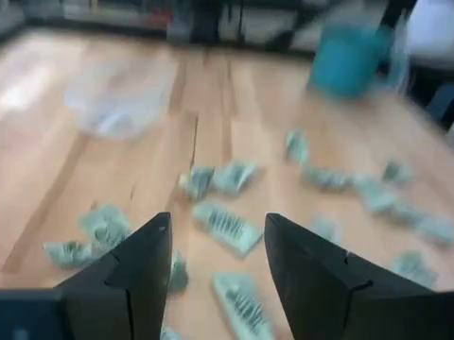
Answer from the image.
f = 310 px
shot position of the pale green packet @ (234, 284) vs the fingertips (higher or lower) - Lower.
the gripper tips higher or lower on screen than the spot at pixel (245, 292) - Higher.
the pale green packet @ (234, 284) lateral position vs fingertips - Right 19 mm.
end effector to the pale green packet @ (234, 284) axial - 77 mm.
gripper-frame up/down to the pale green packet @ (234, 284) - Down 91 mm.
